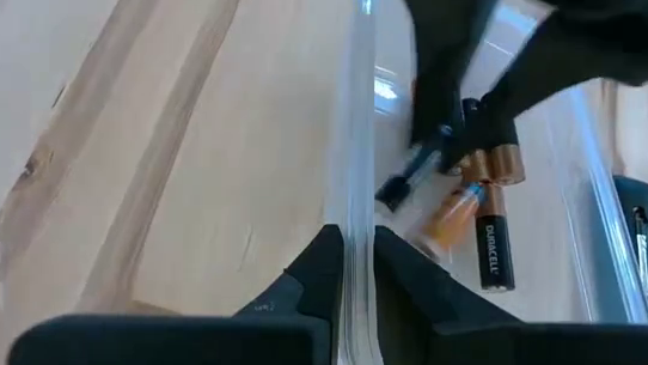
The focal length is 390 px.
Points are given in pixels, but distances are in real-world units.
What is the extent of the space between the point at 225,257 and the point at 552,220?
0.171m

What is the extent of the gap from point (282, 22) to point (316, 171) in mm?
87

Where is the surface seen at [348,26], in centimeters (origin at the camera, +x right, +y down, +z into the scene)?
(1.4, -8.9, 21.9)

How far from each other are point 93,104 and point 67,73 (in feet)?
0.067

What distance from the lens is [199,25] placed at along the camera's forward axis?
0.200m

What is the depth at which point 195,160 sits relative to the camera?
7.12 inches

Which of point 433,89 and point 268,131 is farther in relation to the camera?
point 268,131

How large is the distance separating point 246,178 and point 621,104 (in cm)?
23.7

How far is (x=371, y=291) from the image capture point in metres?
0.093

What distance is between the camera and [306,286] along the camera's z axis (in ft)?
0.230

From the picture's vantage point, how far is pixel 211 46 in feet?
0.650

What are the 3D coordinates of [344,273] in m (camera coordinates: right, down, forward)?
(0.004, 0.018, 0.075)

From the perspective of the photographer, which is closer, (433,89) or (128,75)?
(433,89)

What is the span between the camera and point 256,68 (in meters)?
0.200

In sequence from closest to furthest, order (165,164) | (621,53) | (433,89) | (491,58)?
1. (621,53)
2. (433,89)
3. (165,164)
4. (491,58)

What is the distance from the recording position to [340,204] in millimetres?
189

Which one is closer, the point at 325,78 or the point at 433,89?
the point at 433,89

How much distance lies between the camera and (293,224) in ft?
0.597

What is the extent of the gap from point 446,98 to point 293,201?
0.271ft

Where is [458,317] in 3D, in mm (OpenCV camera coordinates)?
(20, 21, 59)

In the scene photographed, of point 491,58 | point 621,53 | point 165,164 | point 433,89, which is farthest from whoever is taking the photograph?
point 491,58

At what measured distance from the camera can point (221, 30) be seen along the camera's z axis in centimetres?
20.2

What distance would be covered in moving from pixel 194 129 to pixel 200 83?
2.5 cm
